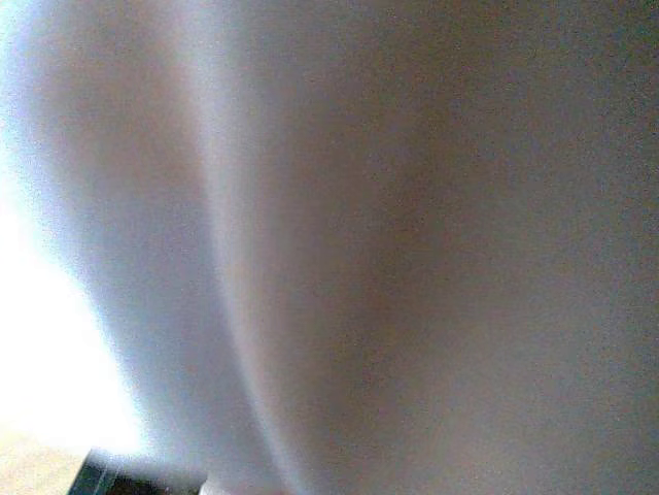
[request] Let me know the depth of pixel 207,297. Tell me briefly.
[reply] Roughly 5.6 in from the viewpoint.
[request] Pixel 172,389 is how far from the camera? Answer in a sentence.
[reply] It's 5.0 in away.
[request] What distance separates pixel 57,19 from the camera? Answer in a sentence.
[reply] Pixel 57,19 sits about 5.4 in away.
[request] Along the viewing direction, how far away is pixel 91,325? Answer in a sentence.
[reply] It's about 5.0 in away.
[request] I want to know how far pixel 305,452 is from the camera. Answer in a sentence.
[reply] The depth is 4.6 in.
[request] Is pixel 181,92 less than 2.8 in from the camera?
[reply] no
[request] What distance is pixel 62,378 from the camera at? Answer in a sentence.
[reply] Its depth is about 5.2 in.
